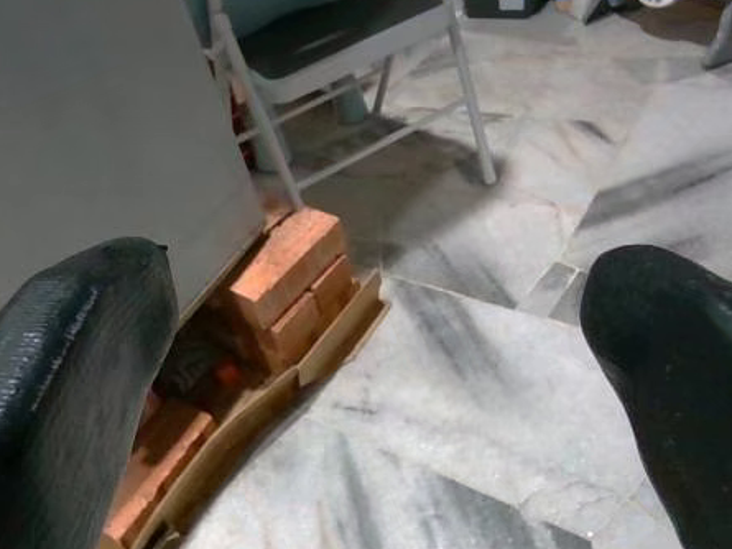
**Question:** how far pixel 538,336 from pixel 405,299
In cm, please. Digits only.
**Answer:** 23.4

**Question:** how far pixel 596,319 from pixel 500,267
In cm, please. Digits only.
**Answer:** 109.8

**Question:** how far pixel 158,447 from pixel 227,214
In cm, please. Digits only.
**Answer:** 34.6

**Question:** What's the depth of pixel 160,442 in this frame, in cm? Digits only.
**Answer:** 95.9

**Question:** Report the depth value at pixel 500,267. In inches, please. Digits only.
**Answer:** 46.6

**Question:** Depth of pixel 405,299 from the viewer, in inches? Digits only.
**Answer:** 46.0

